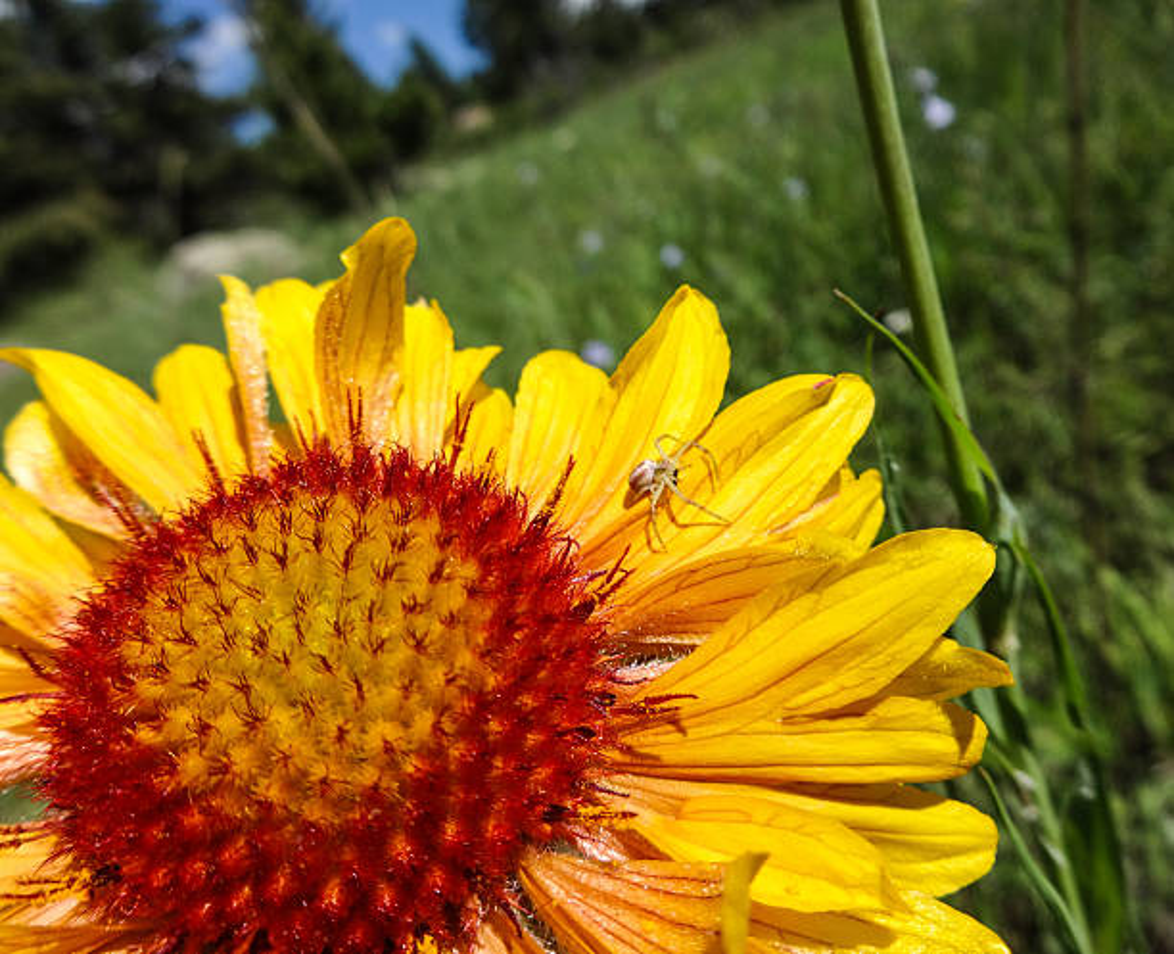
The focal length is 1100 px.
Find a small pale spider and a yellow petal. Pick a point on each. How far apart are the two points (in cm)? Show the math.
Small pale spider: at (666, 478), depth ≈ 7.8 cm
Yellow petal: at (869, 812), depth ≈ 6.7 cm
Offset in the image plane ≈ 2.3 cm
Depth offset = 7.8 - 6.7 = 1.1 cm
Distance = sqrt(offset in the image plane^2 + depth offset^2) = sqrt(2.3^2 + 1.1^2) = 2.5 cm
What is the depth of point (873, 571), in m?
0.066
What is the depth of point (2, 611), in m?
0.086
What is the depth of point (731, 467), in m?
0.079
